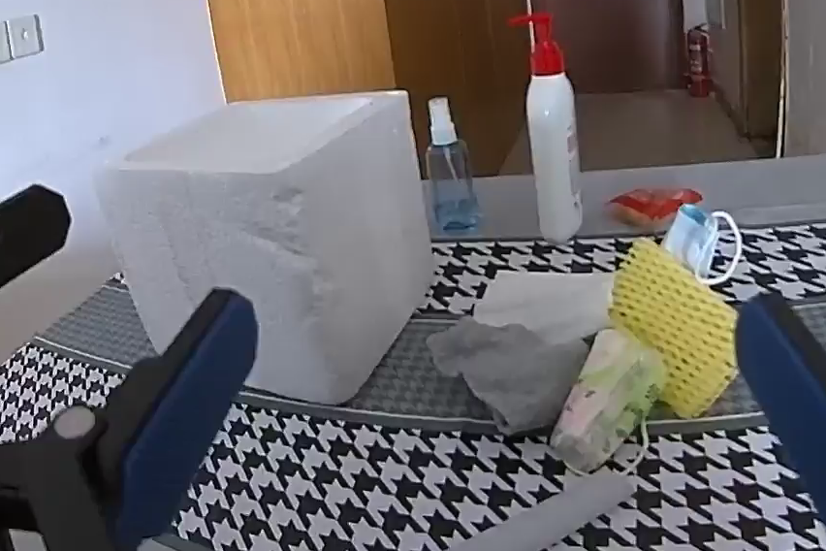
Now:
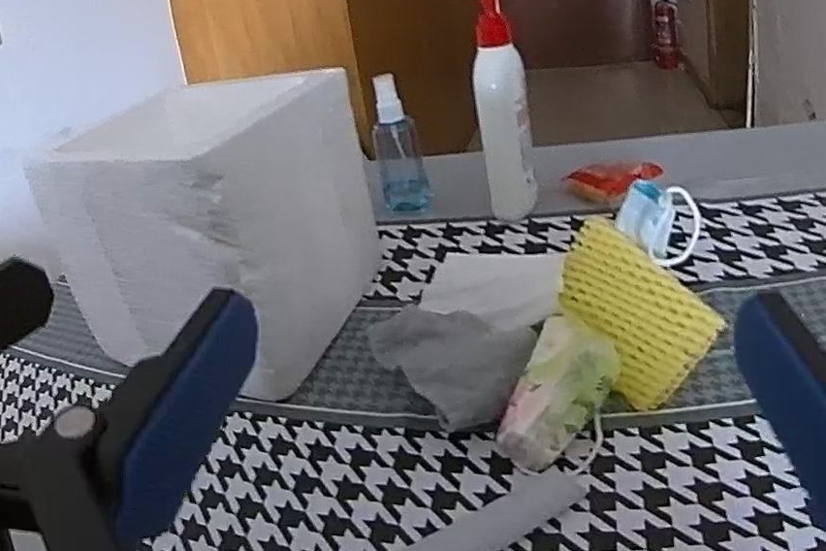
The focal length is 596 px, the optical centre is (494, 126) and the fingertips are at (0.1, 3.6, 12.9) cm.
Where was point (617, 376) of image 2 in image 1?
[663, 386]
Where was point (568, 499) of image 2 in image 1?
[617, 497]
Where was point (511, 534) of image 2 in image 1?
[563, 529]
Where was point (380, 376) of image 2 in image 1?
[438, 384]
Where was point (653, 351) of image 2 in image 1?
[697, 363]
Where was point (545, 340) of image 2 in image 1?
[598, 351]
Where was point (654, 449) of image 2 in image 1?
[696, 453]
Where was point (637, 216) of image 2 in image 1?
[684, 239]
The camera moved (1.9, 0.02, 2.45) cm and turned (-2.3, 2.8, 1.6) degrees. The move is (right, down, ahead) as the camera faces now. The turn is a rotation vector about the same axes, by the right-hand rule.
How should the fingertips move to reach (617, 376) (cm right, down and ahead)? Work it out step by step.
Same point in image 1: (663, 386)
Lens distortion: too large to triangulate
Depth ~ 28.3 cm
Right of the camera ~ 6.3 cm
Down from the camera ~ 12.9 cm
From the fingertips = (right, down, depth) - fingertips = (6.3, 12.9, 28.3) - (0.1, 3.6, 12.9) = (6.2, 9.3, 15.4) cm
Between the fingers? no
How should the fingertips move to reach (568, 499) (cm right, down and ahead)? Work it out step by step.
Same point in image 1: (617, 497)
Lens distortion: too large to triangulate
Depth ~ 22.5 cm
Right of the camera ~ 3.3 cm
Down from the camera ~ 16.5 cm
From the fingertips = (right, down, depth) - fingertips = (3.3, 16.5, 22.5) - (0.1, 3.6, 12.9) = (3.2, 12.9, 9.6) cm
Between the fingers? no
